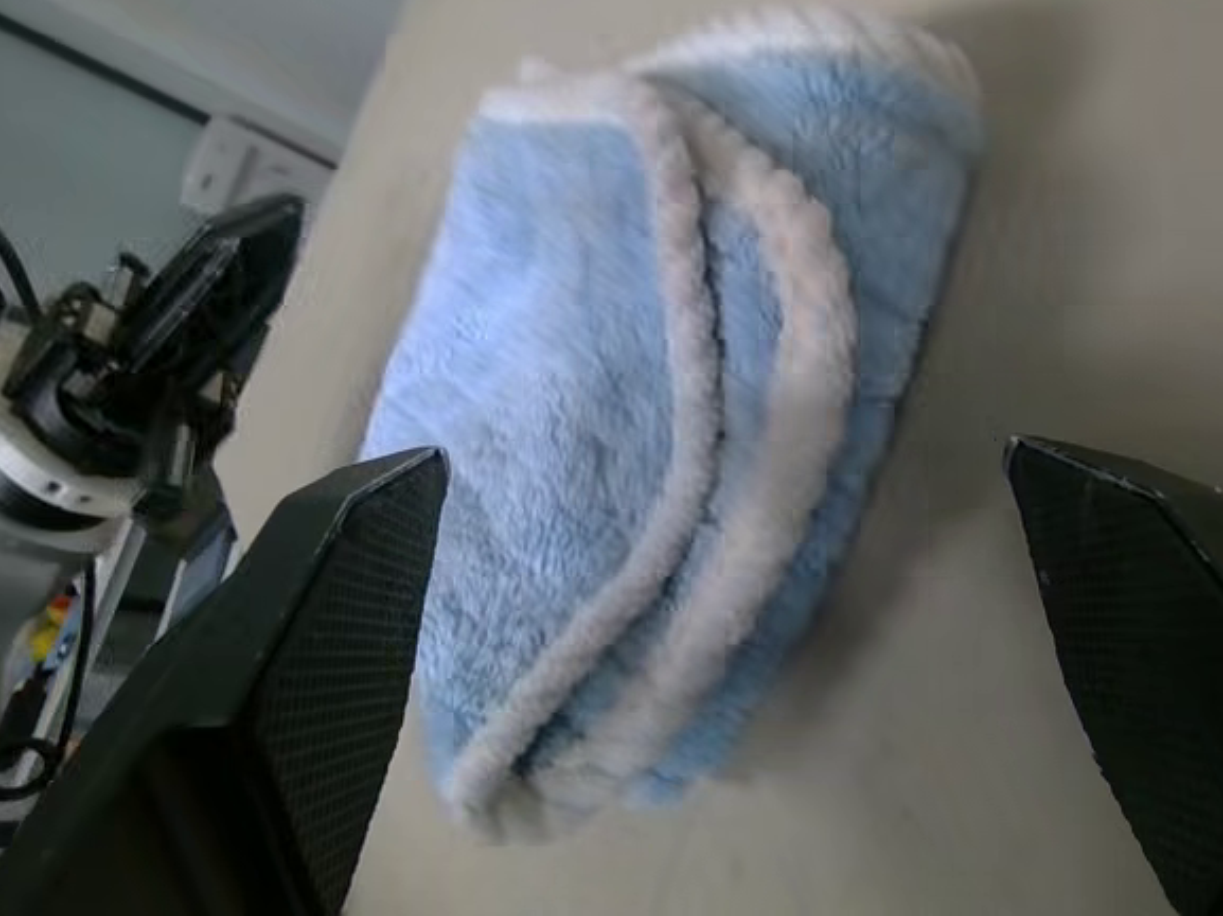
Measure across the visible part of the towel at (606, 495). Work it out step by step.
Real size ≈ 12.2 cm
Edge pixels: (491, 834), (771, 11)
Size in the image = √((771 − 491)² + (834 − 11)²) = 869 px
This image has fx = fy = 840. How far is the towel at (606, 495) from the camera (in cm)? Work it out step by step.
Depth = focal length × real size ÷ size in the image = 840 × 12.2 ÷ 869 = 11.8 cm
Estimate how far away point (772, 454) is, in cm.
9.9
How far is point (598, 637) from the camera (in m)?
0.110
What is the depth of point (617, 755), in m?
0.109
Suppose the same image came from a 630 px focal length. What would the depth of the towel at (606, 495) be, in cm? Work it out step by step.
Depth = focal length × real size ÷ size in the image = 630 × 12.2 ÷ 869 = 8.8 cm
